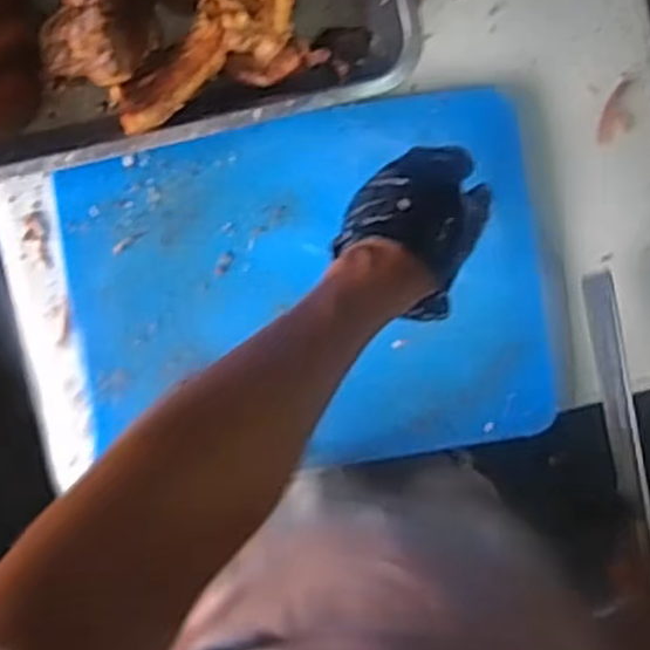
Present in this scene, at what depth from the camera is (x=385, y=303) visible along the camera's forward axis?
593 millimetres

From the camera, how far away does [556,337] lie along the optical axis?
759 mm

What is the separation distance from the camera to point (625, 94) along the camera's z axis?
2.461 ft

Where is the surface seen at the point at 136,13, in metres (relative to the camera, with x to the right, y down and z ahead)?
(-0.133, -0.221, 0.569)

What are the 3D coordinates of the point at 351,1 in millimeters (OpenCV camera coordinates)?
(21, -255, 639)

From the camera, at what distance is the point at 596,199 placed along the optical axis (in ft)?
2.549

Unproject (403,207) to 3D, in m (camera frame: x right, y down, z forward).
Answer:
(0.055, -0.085, 0.594)

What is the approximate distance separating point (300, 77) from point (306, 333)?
0.734ft

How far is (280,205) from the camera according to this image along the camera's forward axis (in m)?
0.676

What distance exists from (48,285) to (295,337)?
9.91 inches

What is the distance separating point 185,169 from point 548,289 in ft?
1.142

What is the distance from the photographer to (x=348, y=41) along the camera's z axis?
646mm

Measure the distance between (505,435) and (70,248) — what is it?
0.395 meters

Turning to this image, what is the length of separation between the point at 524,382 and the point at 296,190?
258 millimetres

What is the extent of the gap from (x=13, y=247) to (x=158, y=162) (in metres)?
0.138

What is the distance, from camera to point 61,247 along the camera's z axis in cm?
63.4

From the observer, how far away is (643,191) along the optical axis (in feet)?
2.512

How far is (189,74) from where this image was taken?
55.5cm
